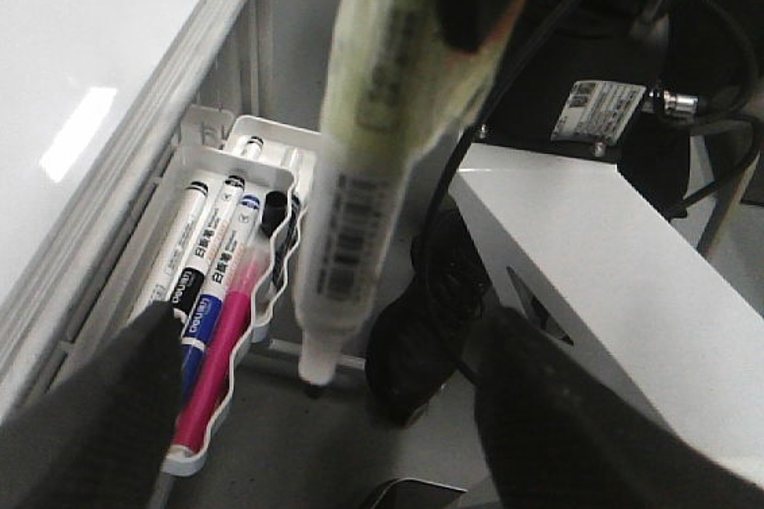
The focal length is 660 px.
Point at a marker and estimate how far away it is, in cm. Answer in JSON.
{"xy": [195, 417], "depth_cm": 34.1}
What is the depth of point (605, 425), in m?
0.077
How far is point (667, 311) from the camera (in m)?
0.388
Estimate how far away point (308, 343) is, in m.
0.123
